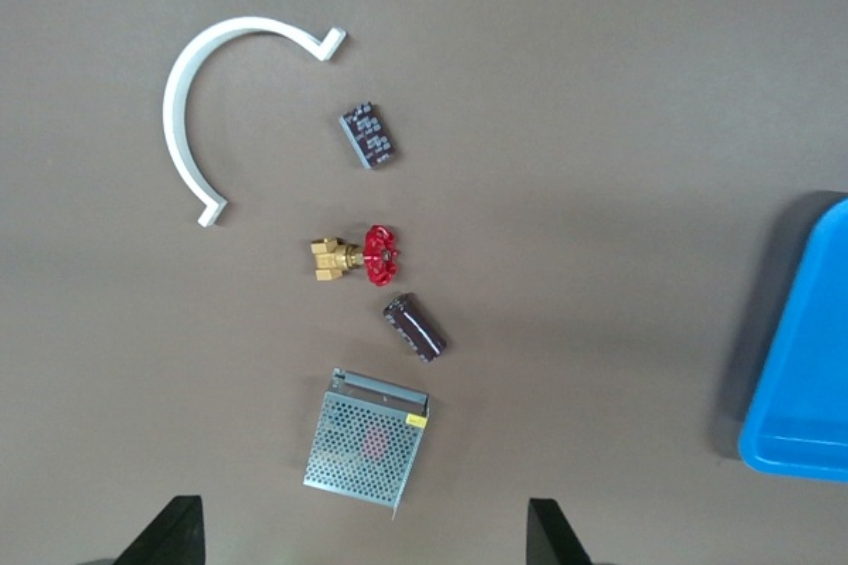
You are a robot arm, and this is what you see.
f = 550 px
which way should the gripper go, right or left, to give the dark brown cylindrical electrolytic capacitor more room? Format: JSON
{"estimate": "left"}
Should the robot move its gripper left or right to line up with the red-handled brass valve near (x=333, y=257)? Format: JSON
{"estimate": "left"}
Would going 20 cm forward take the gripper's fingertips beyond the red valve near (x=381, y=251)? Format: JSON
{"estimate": false}
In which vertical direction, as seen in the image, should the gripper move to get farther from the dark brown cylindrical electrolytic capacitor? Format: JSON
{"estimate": "down"}
